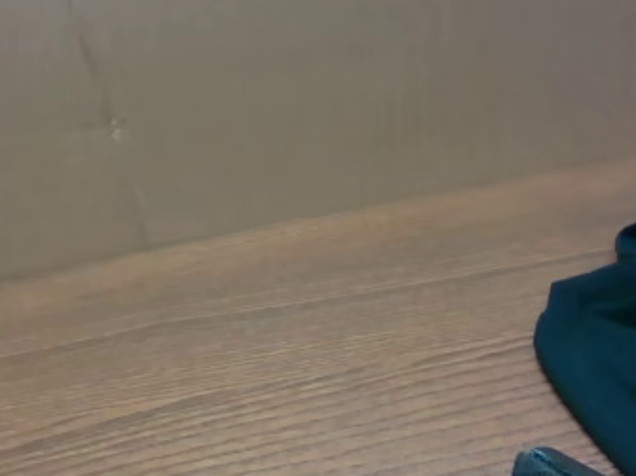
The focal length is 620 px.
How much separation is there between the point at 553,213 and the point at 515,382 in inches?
9.17

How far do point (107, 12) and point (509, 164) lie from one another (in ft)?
1.35

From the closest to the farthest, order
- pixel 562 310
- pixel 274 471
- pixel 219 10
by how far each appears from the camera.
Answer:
1. pixel 274 471
2. pixel 562 310
3. pixel 219 10

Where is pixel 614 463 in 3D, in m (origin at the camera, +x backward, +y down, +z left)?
(-0.316, 0.108, -0.139)

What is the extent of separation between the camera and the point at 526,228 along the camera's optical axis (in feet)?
1.81

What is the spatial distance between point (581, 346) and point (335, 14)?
0.35 metres

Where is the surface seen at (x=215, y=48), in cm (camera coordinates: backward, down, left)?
(-55.7, -17.3, 9.5)

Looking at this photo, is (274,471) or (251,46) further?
(251,46)

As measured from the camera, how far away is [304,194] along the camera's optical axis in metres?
0.63

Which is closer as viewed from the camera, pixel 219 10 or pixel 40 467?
pixel 40 467

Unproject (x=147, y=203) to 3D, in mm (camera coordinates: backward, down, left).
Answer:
(-610, -35, 175)

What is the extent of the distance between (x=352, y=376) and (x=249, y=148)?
28.0 centimetres

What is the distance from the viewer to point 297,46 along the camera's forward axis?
56.7 cm

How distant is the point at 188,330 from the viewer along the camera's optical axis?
0.48 meters

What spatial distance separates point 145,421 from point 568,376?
0.828ft

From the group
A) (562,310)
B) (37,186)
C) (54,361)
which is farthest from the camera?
(37,186)

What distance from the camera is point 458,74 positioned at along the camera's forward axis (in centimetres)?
60.1

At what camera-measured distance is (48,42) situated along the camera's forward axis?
1.744ft

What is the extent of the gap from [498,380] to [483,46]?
0.34 m

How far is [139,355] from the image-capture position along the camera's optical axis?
45.6 centimetres

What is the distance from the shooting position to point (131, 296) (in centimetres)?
54.4

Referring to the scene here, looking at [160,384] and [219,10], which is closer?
[160,384]

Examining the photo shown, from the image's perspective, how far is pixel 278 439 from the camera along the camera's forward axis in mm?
358
